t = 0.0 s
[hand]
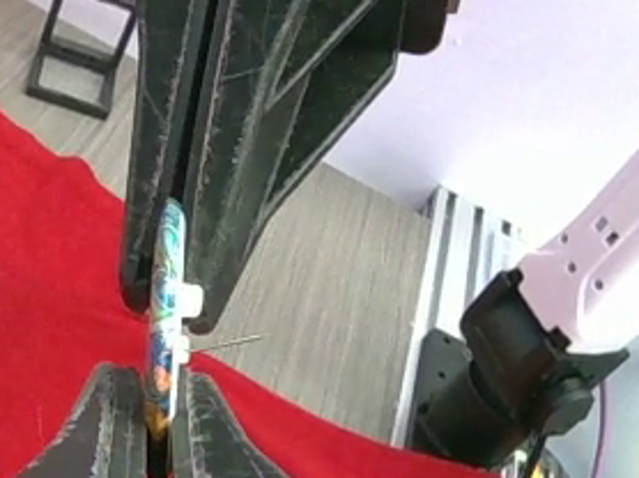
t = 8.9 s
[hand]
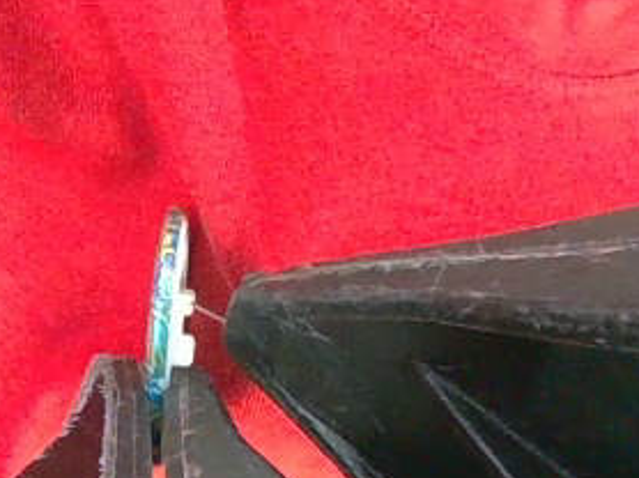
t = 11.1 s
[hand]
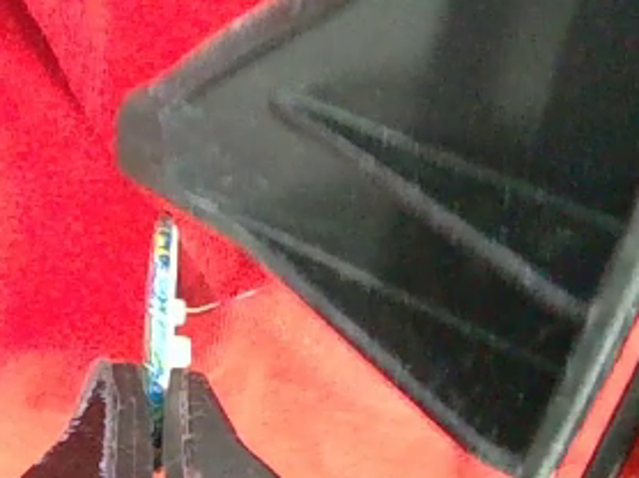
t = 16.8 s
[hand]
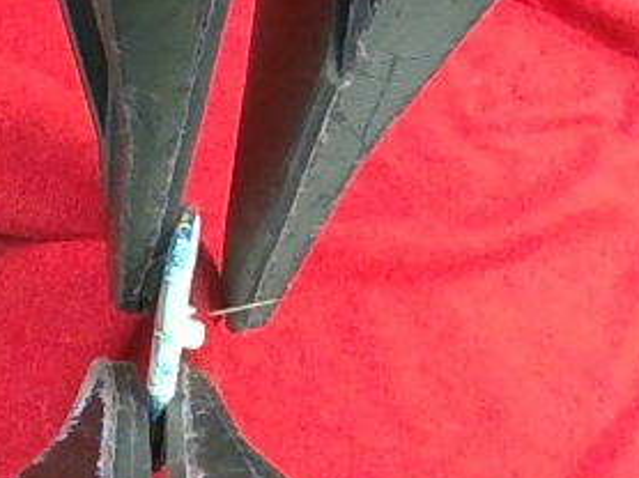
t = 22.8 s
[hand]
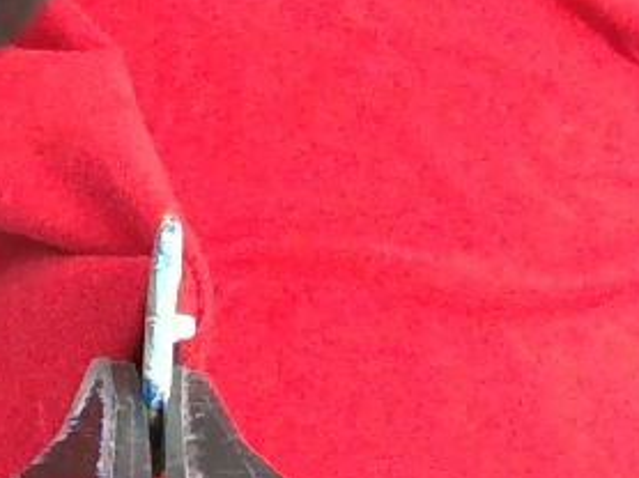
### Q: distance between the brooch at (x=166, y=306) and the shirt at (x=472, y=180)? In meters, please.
0.265 meters.

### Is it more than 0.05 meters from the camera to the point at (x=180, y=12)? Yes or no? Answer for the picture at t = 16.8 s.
Yes.

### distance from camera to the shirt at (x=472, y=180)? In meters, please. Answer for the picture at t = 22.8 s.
0.379 meters.

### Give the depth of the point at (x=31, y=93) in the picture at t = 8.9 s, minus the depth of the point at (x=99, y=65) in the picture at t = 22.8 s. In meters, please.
-0.083 meters.

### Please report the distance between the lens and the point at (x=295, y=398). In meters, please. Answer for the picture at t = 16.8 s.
0.318 meters.

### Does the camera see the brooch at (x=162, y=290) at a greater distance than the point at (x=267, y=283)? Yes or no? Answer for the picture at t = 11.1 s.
No.

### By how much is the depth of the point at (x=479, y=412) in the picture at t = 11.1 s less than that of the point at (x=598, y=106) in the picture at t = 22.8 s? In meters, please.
0.310 meters.

